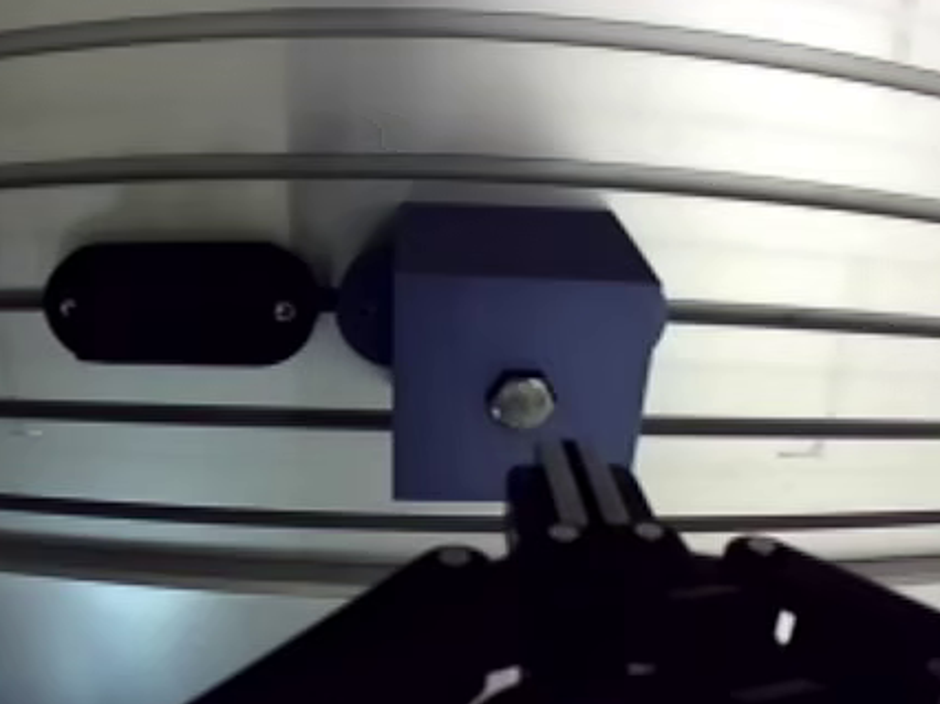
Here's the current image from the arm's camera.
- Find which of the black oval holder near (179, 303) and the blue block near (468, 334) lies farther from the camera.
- The black oval holder is deeper.
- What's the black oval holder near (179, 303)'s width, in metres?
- Close to 0.044 metres.
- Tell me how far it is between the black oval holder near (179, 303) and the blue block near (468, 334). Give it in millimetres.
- Estimated: 114 millimetres.
